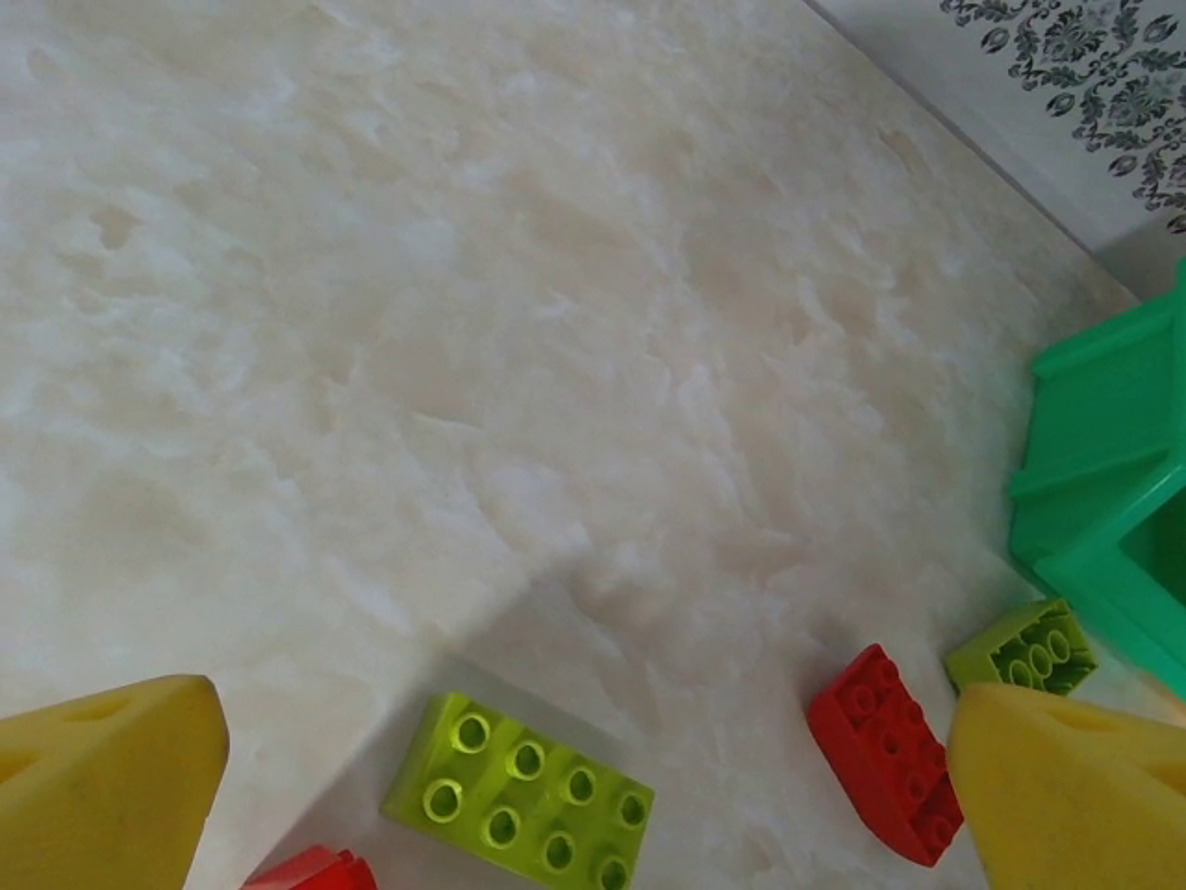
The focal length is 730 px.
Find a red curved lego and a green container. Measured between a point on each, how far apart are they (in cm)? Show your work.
Red curved lego: pixel (879, 746), depth ≈ 23.4 cm
Green container: pixel (1097, 492), depth ≈ 30.7 cm
Gap in the image plane ≈ 14.6 cm
Depth gap = 30.7 - 23.4 = 7.3 cm
Distance = √(gap in the image plane² + depth gap²) = √(14.6² + 7.3²) = 16.3 cm
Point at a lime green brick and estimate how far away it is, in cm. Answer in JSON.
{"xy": [484, 783], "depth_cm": 17.7}
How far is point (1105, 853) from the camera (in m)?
0.068
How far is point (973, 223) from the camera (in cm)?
43.2
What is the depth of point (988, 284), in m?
0.414
